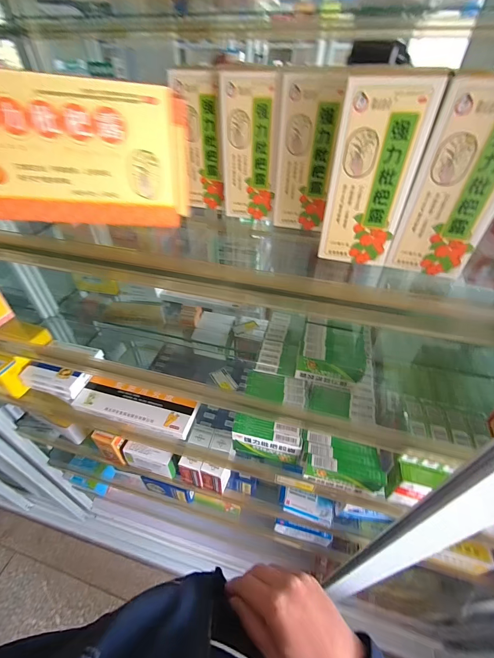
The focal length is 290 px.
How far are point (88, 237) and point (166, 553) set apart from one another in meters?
1.159

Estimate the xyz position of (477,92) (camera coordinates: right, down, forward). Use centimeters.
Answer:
(15.7, -16.0, 19.9)

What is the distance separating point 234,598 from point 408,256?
40.8cm

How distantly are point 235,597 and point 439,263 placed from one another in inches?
16.15

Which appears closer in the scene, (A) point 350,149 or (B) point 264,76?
(A) point 350,149

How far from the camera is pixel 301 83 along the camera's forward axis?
0.277 meters

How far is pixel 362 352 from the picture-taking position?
54.8cm

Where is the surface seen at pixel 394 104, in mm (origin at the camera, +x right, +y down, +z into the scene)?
(110, -167, 217)

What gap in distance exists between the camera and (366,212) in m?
0.271

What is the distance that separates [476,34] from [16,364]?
1088mm

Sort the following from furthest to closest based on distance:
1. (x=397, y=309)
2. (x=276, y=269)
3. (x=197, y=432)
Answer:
(x=276, y=269), (x=397, y=309), (x=197, y=432)

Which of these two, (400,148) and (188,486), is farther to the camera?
(188,486)

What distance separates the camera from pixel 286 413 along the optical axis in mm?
553

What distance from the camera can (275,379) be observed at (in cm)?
60.3

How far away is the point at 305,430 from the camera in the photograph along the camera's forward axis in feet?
1.738

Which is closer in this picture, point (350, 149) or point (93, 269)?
point (350, 149)

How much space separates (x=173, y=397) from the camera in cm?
62.6

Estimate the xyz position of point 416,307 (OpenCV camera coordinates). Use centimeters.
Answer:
(44.7, -5.5, 77.3)

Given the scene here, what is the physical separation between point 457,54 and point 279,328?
63.4 cm

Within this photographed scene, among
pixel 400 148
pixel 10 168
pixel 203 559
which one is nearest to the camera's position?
pixel 10 168

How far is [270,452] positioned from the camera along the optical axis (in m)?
0.538

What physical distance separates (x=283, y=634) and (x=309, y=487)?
0.265 meters

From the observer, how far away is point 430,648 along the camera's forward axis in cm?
97.7
